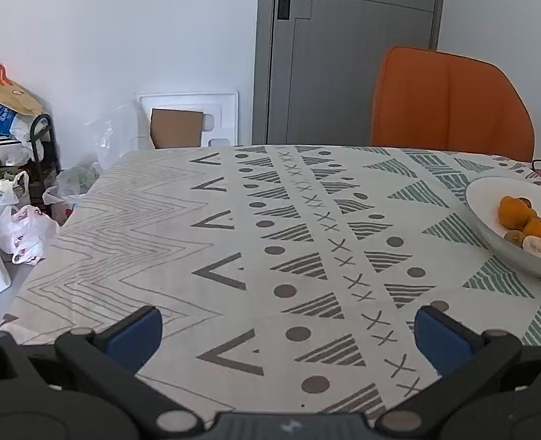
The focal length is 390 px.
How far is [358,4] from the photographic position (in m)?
1.50

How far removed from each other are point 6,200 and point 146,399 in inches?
63.84

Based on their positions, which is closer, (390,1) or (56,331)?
(56,331)

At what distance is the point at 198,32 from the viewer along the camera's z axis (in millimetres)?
1516

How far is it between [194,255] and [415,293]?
19.7 centimetres

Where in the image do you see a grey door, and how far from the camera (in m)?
(362, 2), 1.501 m

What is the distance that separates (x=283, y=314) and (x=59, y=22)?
69.24 inches

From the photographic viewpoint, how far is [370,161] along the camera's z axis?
549 mm

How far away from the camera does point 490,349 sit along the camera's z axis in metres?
0.08

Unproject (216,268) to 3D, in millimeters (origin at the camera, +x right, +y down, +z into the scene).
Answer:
(-47, 41, 324)

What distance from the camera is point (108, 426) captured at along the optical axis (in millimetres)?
55

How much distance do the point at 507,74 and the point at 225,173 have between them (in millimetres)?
1250

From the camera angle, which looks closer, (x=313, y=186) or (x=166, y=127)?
(x=313, y=186)

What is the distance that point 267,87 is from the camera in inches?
65.66

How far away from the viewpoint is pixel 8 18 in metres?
1.31

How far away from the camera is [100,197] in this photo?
43.3cm

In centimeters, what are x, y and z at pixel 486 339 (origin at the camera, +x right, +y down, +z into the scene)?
(5.9, 3.3, 8.9)

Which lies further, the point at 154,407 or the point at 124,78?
the point at 124,78
